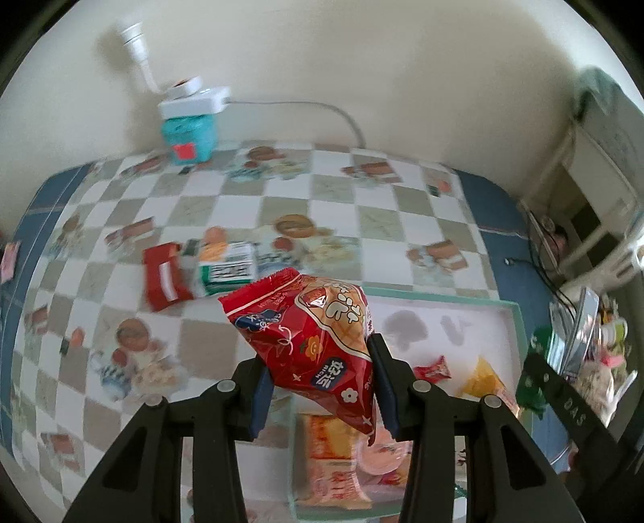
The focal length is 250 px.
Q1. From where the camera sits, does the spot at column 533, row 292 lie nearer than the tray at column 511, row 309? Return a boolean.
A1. False

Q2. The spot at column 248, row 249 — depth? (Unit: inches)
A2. 10.2 inches

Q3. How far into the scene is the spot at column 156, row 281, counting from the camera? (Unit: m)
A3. 0.225 metres

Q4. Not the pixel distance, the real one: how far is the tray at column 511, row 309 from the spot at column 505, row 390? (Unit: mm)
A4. 129 millimetres

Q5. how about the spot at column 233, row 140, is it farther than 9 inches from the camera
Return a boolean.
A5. True

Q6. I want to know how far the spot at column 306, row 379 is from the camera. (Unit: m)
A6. 0.087 metres

